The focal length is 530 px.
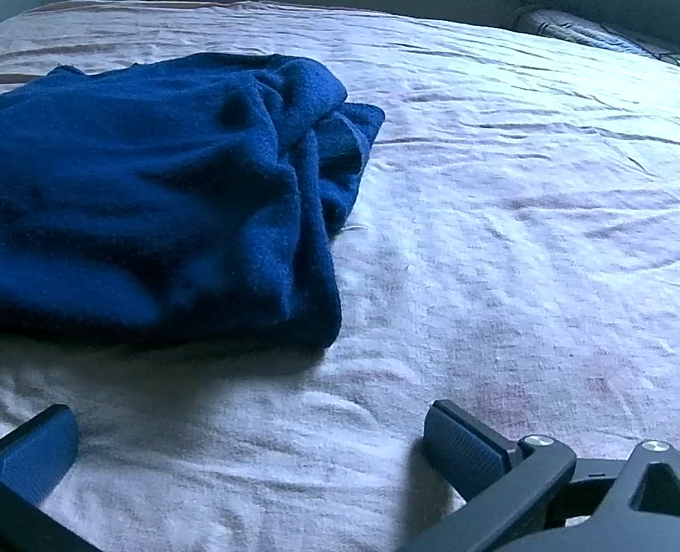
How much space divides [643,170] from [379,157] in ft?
0.599

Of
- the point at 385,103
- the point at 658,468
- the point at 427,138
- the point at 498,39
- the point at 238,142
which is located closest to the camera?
the point at 658,468

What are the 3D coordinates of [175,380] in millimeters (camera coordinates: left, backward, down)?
(48, -152, 31)

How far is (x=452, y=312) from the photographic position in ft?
0.620

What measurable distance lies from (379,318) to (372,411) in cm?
4.0

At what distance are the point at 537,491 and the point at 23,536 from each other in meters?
0.076

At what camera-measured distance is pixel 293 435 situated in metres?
0.142

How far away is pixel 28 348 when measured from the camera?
0.496ft

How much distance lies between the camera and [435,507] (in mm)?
128

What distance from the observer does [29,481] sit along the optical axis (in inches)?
3.56

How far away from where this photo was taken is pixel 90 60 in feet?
1.414

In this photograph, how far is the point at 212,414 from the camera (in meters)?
0.143

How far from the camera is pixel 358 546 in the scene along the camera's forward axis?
0.117m

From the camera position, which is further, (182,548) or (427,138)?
(427,138)

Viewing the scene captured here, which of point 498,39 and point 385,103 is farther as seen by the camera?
point 498,39

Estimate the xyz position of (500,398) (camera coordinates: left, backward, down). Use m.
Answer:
(-0.050, -0.159, 0.037)

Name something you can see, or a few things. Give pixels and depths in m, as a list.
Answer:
- wrinkled pale pink sheet (583, 271): 0.217 m

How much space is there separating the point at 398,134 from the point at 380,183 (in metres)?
0.070
